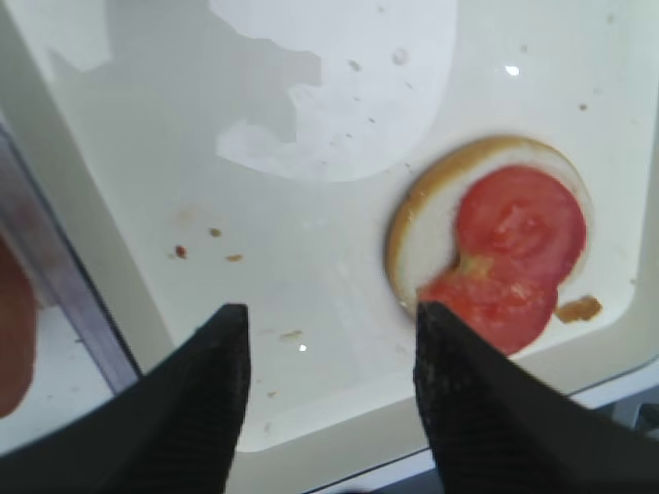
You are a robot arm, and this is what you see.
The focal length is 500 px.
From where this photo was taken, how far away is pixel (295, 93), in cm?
17.9 cm

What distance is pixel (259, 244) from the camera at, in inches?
8.0 in

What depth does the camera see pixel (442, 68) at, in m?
0.189 m

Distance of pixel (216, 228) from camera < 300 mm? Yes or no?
yes

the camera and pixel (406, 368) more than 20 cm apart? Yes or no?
yes

